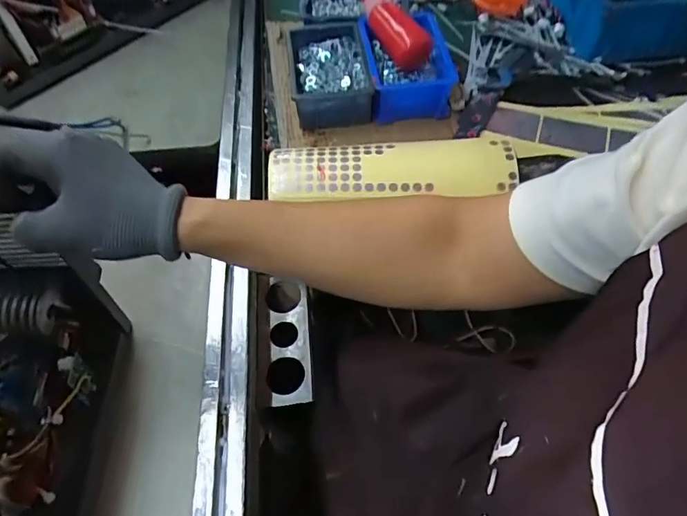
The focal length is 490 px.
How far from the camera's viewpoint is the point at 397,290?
14.29 inches

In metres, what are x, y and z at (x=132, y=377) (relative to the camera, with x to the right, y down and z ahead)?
(-0.195, 0.110, 0.458)

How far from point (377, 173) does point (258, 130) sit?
6.63 inches

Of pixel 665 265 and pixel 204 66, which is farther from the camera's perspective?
pixel 204 66

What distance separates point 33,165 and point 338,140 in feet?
1.12

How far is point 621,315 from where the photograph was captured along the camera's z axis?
9.34 inches

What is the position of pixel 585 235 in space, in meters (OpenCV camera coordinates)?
(0.132, -0.012, 0.269)

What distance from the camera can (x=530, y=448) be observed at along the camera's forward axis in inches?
9.46

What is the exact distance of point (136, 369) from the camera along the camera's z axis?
458 millimetres

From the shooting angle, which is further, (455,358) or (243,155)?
(243,155)

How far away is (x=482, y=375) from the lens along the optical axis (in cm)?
52.3

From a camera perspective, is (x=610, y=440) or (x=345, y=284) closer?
(x=610, y=440)

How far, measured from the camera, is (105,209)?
0.31 metres

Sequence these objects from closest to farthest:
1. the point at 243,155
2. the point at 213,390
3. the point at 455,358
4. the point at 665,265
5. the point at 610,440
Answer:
the point at 610,440, the point at 665,265, the point at 213,390, the point at 455,358, the point at 243,155

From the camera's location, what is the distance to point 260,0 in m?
0.78

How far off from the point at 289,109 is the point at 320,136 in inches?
2.25

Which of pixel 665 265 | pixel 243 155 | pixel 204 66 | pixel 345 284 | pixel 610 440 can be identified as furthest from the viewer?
pixel 204 66

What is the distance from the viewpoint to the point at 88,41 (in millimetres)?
768

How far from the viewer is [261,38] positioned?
2.381ft

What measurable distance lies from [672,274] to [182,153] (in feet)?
1.78

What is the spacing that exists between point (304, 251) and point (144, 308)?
8.33 inches

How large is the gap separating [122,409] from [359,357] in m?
0.25

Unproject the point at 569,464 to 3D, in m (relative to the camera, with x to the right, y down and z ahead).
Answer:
(0.091, 0.083, 0.198)
